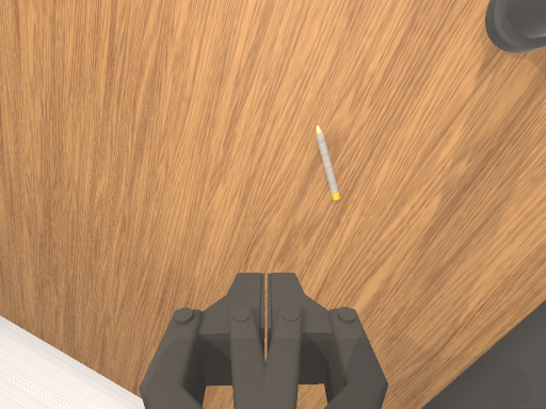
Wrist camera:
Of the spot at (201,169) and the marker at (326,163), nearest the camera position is the marker at (326,163).
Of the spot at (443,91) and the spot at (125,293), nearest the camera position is the spot at (443,91).
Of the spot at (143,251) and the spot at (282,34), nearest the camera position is the spot at (282,34).
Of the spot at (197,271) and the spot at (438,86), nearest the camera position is the spot at (438,86).
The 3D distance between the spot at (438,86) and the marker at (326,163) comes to 16.8 cm.
